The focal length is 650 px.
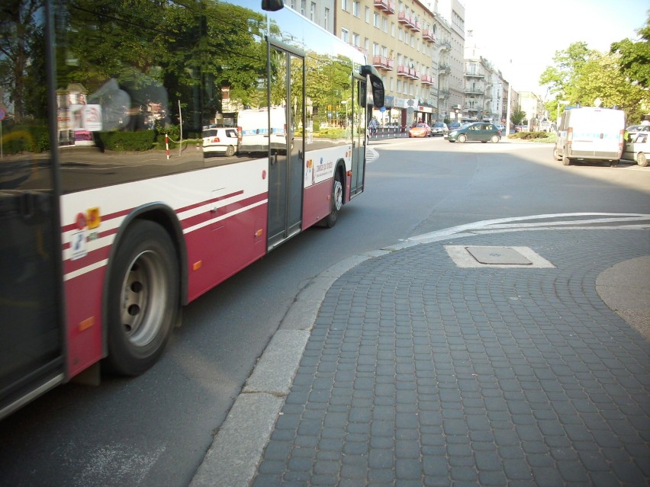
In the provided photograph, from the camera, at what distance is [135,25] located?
13.1 feet

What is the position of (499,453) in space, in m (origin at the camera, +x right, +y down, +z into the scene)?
(0.88, 1.06, 3.25)

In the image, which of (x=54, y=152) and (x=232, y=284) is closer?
(x=54, y=152)

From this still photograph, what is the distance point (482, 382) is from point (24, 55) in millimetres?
3211

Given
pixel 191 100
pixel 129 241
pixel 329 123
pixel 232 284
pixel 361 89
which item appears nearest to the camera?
pixel 129 241

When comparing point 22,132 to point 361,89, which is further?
point 361,89

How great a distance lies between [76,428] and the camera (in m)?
3.59

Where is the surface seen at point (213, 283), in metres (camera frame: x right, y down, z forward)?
(-0.95, 0.34, 5.48)

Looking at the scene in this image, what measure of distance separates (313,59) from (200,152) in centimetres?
386

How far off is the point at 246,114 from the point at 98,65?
2544 millimetres

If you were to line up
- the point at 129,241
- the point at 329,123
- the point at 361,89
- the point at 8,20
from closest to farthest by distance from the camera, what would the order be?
the point at 8,20
the point at 129,241
the point at 329,123
the point at 361,89

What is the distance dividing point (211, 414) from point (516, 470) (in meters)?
1.73

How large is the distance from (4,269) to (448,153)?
32.4 m

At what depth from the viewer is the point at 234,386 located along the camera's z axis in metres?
4.22

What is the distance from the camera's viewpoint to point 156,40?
4.28 meters

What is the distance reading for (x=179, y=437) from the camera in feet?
11.5

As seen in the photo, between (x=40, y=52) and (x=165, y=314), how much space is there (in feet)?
6.83

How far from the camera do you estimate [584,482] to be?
9.84ft

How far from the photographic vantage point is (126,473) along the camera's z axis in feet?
10.2

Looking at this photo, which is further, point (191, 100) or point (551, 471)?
point (191, 100)

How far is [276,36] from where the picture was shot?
6.86m

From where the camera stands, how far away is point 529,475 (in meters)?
3.05

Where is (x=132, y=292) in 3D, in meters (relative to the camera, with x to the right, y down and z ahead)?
(-1.29, 0.33, 4.32)
